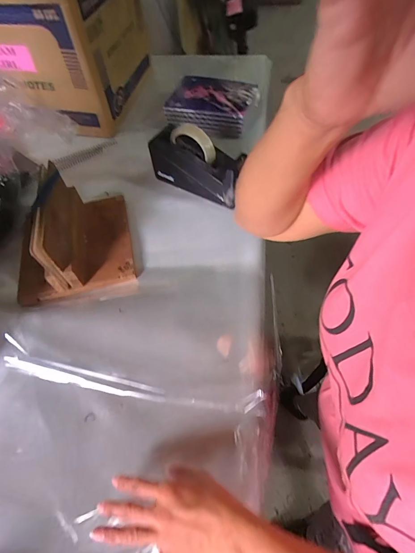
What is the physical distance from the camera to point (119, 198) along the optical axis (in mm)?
664

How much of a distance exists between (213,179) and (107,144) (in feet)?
1.049

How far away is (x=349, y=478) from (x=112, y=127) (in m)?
0.830

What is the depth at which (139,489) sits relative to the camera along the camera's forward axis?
359mm

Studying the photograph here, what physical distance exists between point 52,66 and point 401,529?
3.389 ft

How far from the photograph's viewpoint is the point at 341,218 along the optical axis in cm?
30.6

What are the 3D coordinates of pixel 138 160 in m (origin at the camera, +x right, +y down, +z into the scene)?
(-0.154, -0.260, 0.734)

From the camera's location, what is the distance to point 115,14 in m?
0.710

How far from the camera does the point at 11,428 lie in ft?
1.495

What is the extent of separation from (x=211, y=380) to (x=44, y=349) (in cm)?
25.9

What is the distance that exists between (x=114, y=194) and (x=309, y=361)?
968 mm

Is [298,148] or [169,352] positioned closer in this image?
[298,148]

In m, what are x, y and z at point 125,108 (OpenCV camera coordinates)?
(-0.205, -0.422, 0.827)

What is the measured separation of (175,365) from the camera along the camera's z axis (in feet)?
1.620

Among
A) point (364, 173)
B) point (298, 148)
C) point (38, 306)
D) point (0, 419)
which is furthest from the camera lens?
point (38, 306)

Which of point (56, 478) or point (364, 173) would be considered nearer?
point (364, 173)

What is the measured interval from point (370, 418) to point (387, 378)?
0.032 metres

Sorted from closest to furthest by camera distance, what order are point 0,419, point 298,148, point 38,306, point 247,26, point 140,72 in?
point 298,148
point 0,419
point 38,306
point 140,72
point 247,26

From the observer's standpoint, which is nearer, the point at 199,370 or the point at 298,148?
the point at 298,148

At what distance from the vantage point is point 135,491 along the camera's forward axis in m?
0.361

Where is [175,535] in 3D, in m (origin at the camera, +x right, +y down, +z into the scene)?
(-0.031, 0.254, 0.322)

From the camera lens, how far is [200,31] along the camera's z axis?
2.352m

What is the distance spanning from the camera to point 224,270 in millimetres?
579
